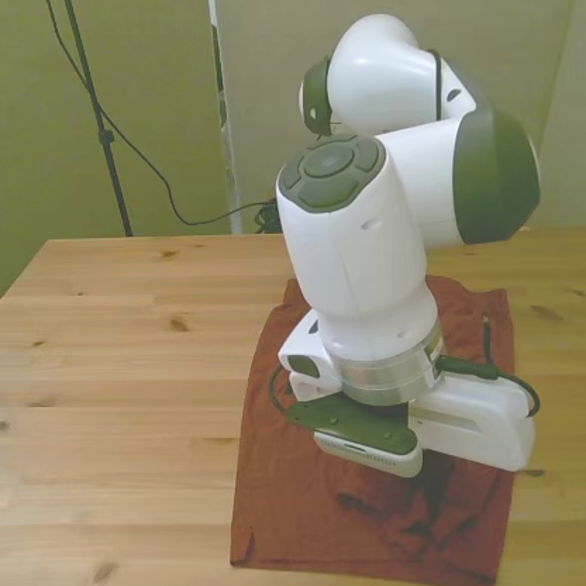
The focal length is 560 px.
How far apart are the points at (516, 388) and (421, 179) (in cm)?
15.6
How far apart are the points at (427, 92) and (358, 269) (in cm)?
26.7
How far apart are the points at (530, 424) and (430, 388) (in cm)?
7.9
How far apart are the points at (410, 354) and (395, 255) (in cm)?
7.8
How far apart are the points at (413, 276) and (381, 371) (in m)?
0.072
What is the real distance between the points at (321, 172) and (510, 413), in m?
0.209
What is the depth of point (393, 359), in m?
0.377
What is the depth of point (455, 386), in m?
0.398
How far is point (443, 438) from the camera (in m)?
0.428
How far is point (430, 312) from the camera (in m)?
0.385
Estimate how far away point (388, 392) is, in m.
0.393
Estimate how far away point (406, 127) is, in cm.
57.6
